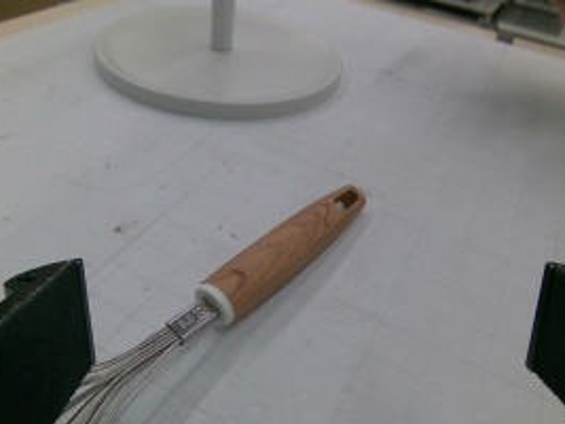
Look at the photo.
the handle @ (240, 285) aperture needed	2.4 centimetres.
